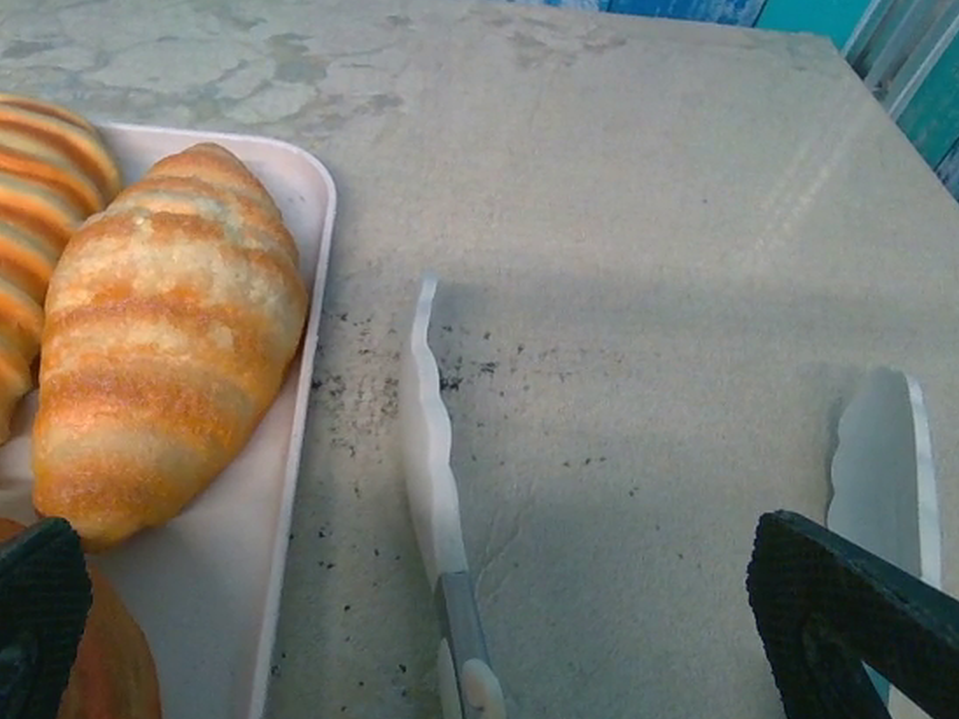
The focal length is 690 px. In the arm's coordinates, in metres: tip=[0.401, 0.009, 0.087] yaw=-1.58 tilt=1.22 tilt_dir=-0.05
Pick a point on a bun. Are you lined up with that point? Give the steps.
Bun: pixel (107, 679)
Where the gripper would land if lowered vertically: (378, 696)
Gap right in the image ≈ -0.051 m
Gap up in the image ≈ -0.007 m (measured parallel to the ground, though from here the point appears above the landing spot)
Image right, in the arm's axes = (cos(yaw), sin(yaw)) = (cos(-1.58), sin(-1.58)) = (-0.009, -1.000)
Image up, in the arm's axes = (-sin(yaw), cos(yaw)) = (1.000, -0.009)
Move = gap right · image right + gap up · image up = -0.051 · (-0.009, -1.000) + (-0.007) · (1.000, -0.009) = (-0.007, 0.051) m
Target = tip + move = (0.401, 0.009) + (-0.007, 0.051) = (0.394, 0.060) m
Distance to move = √((-0.007)² + 0.051²) = 0.051 m
Lined up (within 0.02 m)? 0.051 ≥ 0.02, so no
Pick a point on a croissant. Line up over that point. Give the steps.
Croissant: pixel (172, 338)
Where the gripper would land if lowered vertically: (378, 696)
Gap right in the image ≈ -0.056 m
Gap up in the image ≈ 0.067 m
Image right, in the arm's axes = (cos(yaw), sin(yaw)) = (cos(-1.58), sin(-1.58)) = (-0.009, -1.000)
Image up, in the arm's axes = (-sin(yaw), cos(yaw)) = (1.000, -0.009)
Move = gap right · image right + gap up · image up = -0.056 · (-0.009, -1.000) + 0.067 · (1.000, -0.009) = (0.068, 0.055) m
Target = tip + move = (0.401, 0.009) + (0.068, 0.055) = (0.469, 0.064) m
Distance to move = √(0.068² + 0.055²) = 0.087 m
Lined up before moving (within 0.02 m)? 0.087 ≥ 0.02, so no
